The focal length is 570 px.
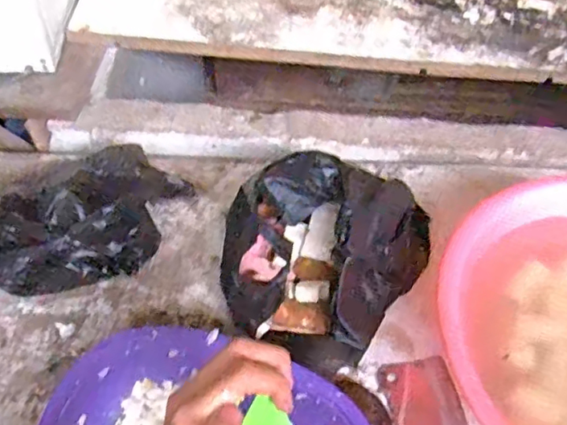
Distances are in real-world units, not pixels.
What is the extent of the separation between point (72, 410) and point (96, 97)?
0.523 meters

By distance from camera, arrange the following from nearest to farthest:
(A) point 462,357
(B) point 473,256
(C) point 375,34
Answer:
(A) point 462,357 < (B) point 473,256 < (C) point 375,34

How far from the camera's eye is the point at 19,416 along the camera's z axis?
0.577 metres

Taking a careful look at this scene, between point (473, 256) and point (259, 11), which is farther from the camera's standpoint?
point (259, 11)

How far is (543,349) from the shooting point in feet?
1.959

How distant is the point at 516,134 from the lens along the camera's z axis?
0.875 meters

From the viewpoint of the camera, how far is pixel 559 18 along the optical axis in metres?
1.037

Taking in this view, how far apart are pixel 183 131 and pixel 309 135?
0.612 ft

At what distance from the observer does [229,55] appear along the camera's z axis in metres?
0.950

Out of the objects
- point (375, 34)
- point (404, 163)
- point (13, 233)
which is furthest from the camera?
point (375, 34)

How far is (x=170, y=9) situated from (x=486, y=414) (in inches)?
31.66

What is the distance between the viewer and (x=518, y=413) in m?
0.544

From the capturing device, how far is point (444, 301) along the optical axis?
555mm

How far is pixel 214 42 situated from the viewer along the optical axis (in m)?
0.944

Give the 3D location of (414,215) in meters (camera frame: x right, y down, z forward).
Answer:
(0.164, 0.005, 0.713)

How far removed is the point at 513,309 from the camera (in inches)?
24.43

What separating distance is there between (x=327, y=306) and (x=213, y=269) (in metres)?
0.158

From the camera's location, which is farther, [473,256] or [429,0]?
[429,0]

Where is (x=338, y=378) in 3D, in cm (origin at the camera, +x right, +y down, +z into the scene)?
(5.9, 18.1, 60.5)

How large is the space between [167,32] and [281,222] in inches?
18.35

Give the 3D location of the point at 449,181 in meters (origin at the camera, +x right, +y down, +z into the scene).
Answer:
(0.238, -0.043, 0.821)

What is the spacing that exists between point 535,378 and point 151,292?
1.439ft

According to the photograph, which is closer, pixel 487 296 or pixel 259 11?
pixel 487 296
